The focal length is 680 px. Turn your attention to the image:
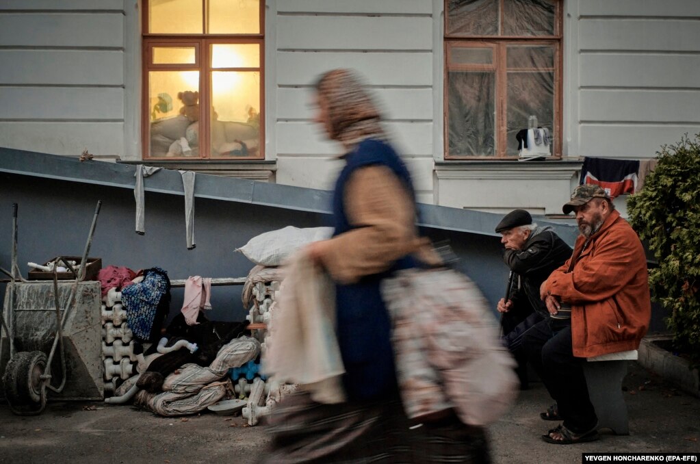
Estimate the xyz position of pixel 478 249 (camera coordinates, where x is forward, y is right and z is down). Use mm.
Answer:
(7480, 1407, 191)

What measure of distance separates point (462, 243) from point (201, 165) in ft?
10.4

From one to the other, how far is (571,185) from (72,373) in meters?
5.84

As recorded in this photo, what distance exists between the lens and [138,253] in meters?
7.46

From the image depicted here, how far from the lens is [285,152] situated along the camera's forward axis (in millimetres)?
8094

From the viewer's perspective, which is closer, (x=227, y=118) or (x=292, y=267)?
(x=292, y=267)

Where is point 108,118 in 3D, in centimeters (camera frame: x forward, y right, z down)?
(802, -283, -133)

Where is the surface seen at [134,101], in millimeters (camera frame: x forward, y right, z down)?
(8102, -2552, -1544)

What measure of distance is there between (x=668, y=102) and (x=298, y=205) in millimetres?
4771

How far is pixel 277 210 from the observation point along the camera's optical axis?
7.45 m

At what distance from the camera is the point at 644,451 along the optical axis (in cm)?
468

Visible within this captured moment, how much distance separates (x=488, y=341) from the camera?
7.23 feet

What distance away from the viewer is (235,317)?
727cm

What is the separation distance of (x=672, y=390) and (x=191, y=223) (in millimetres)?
4941

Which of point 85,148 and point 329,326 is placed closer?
point 329,326

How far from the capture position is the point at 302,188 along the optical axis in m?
7.15

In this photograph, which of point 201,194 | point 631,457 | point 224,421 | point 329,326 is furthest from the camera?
point 201,194

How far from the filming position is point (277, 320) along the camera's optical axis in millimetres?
2338

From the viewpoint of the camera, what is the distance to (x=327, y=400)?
7.27 feet

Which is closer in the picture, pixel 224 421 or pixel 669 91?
pixel 224 421

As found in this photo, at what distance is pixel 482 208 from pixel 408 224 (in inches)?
241

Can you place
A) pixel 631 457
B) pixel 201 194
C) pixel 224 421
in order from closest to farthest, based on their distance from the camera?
1. pixel 631 457
2. pixel 224 421
3. pixel 201 194

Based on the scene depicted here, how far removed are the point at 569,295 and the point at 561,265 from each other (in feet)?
2.36
